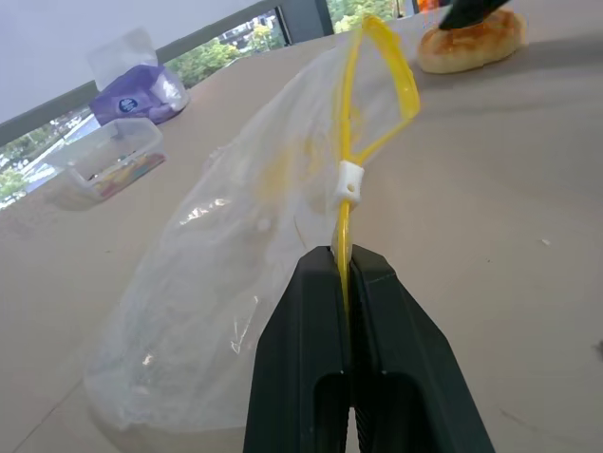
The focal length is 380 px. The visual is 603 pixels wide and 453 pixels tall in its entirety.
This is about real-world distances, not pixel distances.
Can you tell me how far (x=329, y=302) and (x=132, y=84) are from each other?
0.525m

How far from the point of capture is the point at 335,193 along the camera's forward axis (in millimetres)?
96

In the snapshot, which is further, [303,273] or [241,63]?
[241,63]

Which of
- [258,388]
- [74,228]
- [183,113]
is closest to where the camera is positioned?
[258,388]

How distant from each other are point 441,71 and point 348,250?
29.9cm

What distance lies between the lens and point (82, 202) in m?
0.408

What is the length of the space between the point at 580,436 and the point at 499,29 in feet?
0.968

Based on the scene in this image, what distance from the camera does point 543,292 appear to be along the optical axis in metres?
0.141

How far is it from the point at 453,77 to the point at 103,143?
0.394 m

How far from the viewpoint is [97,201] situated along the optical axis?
0.394 meters

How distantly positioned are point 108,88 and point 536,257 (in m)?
0.525

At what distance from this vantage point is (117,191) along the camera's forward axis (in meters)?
0.393

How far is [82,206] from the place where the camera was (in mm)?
396

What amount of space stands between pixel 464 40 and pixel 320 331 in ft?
1.042

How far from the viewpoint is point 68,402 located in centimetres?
17.6

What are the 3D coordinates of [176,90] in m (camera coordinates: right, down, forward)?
(-0.175, -0.190, 0.522)

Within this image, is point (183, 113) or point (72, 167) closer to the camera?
point (72, 167)

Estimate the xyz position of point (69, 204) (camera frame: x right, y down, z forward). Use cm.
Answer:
(-25.8, -2.4, 41.6)

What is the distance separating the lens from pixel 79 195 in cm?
43.3

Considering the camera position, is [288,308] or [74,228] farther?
[74,228]

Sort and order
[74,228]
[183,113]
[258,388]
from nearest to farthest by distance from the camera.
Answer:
[258,388] < [74,228] < [183,113]

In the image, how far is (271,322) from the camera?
0.232ft

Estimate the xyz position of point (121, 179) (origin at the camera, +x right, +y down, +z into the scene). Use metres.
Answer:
(-0.191, -0.050, 0.397)
